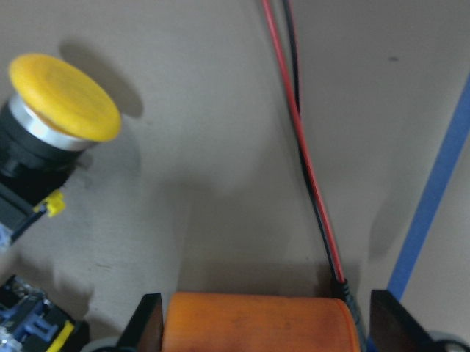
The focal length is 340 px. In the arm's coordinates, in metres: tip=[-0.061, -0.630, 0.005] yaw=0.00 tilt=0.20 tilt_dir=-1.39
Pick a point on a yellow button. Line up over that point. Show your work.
Yellow button: at (62, 99)
Where the gripper would land: (263, 299)
Error right in the image ≈ -0.066 m
Error up in the image ≈ 0.096 m
Image right, in the arm's axes = (cos(yaw), sin(yaw)) = (cos(0.00), sin(0.00)) = (1.000, 0.000)
Image up, in the arm's axes = (-sin(yaw), cos(yaw)) = (0.000, 1.000)
Move = error right × image right + error up × image up = -0.066 × (1.000, 0.000) + 0.096 × (0.000, 1.000) = (-0.066, 0.096) m
Target = tip + move = (-0.061, -0.630) + (-0.066, 0.096) = (-0.127, -0.534) m
Length of the move = √((-0.066)² + 0.096²) = 0.116 m
Lined up to begin with (within 0.02 m)? 0.116 ≥ 0.02, so no
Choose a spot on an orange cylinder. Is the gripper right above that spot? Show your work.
Orange cylinder: at (258, 323)
Where the gripper would land: (263, 299)
Error right in the image ≈ -0.004 m
Error up in the image ≈ 0.002 m
Image right, in the arm's axes = (cos(yaw), sin(yaw)) = (cos(0.00), sin(0.00)) = (1.000, 0.000)
Image up, in the arm's axes = (-sin(yaw), cos(yaw)) = (0.000, 1.000)
Move = error right × image right + error up × image up = -0.004 × (1.000, 0.000) + 0.002 × (0.000, 1.000) = (-0.004, 0.002) m
Target = tip + move = (-0.061, -0.630) + (-0.004, 0.002) = (-0.065, -0.628) m
Length of the move = √((-0.004)² + 0.002²) = 0.004 m
Lined up (within 0.02 m)? 0.004 < 0.02, so yes
